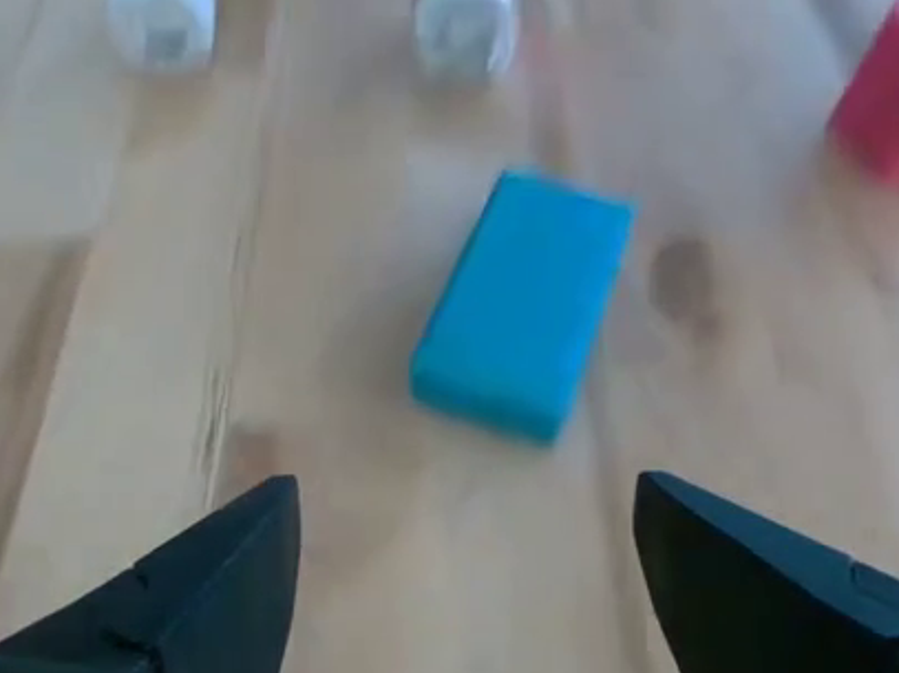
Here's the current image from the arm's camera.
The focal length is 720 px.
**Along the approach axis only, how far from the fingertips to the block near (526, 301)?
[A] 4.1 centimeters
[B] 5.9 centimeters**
[B] 5.9 centimeters

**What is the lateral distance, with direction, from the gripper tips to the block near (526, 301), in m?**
Right 0.014 meters

